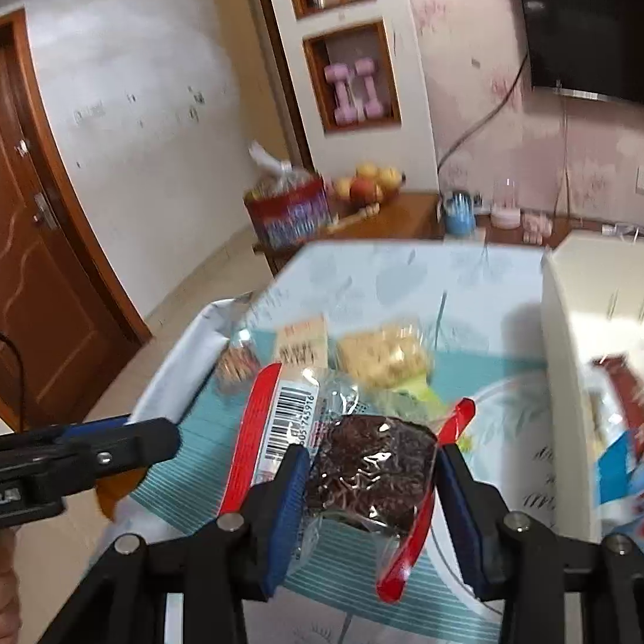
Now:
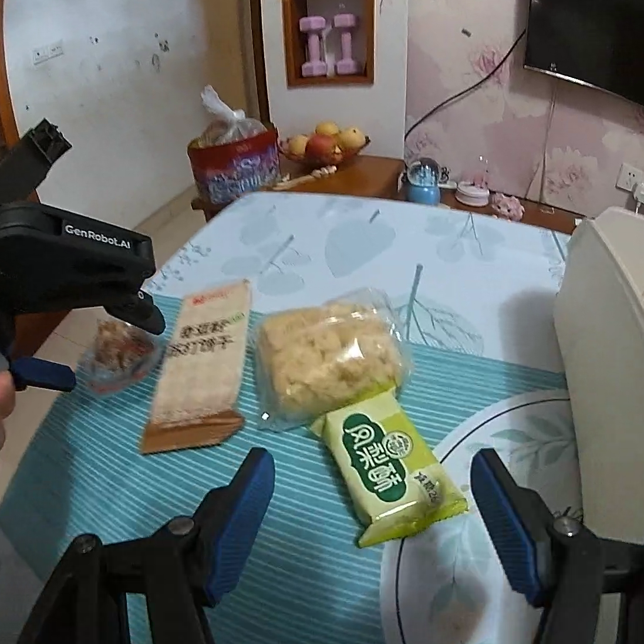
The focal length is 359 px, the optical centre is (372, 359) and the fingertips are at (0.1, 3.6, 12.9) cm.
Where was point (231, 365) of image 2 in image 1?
[318, 371]
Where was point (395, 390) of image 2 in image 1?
[426, 376]
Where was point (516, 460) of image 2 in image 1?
[508, 419]
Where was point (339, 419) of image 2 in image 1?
[390, 396]
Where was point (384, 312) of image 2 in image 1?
[417, 330]
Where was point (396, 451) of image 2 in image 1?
[426, 413]
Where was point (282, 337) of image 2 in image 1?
[352, 350]
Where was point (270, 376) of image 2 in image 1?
[346, 374]
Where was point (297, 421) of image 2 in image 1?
[364, 399]
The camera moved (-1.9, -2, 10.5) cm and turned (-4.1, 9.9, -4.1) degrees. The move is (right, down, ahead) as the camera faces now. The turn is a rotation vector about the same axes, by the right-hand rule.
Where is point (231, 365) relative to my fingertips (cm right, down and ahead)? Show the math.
Same point in image 1: (318, 371)
Lens distortion: small
With the camera's turn undone = (318, 371) rotated by (4.1, -9.9, 4.1) degrees = (252, 339)
Parallax in y = 339 - 365 = -26 px
Pixels from centre = 339 - 359 = -20 px
Depth = (focal length * move down - pixels from centre * move ahead) / parallax = (359 * (-2) - (-20) * 10.5) / (-26) = (-718 - (-210)) / (-26) = -508 / (-26) = 19.5 cm
Right of the camera ≈ -8.1 cm
Down from the camera ≈ 0.4 cm
Offset = (right, down, depth) - fingertips = (-8.1, 0.4, 19.5) - (0.1, 3.6, 12.9) = (-8.2, -3.2, 6.6) cm
Between the fingers? no
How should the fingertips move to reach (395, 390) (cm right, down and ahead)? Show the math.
Same point in image 1: (426, 376)
Lens distortion: small
With the camera's turn undone = (426, 376) rotated by (4.1, -9.9, 4.1) degrees = (363, 352)
Parallax in y = 352 - 390 = -38 px
Pixels from centre = 352 - 359 = -7 px
Depth = (focal length * move down - pixels from centre * move ahead) / parallax = (359 * (-2) - (-7) * 10.5) / (-38) = (-718 - (-73.5)) / (-38) = -644.5 / (-38) = 17.0 cm
Right of the camera = (x - centre x) * depth / focal length = (395 - 372) * 17.0 / 359 = 1.1 cm
Down from the camera = (y - centre y) * depth / focal length = (390 - 359) * 17.0 / 359 = 1.5 cm
Offset = (right, down, depth) - fingertips = (1.1, 1.5, 17.0) - (0.1, 3.6, 12.9) = (1.0, -2.1, 4.1) cm
Between the fingers? no
